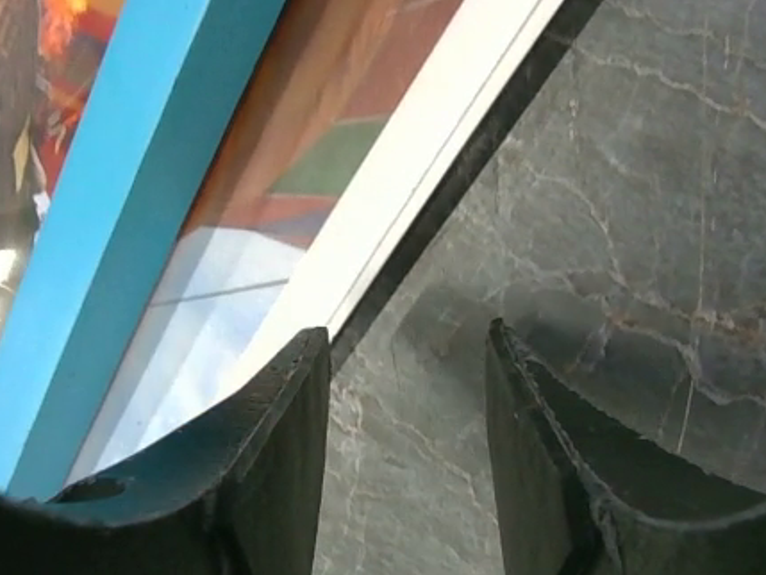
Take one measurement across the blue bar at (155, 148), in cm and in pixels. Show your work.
True size ~ 2.7 cm
Opposite edges: (84, 116), (204, 170)
Apparent size = sqrt((204 - 84)**2 + (170 - 116)**2) = 132 px
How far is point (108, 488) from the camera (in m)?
0.07
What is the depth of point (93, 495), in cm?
7.2
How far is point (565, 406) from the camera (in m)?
0.10
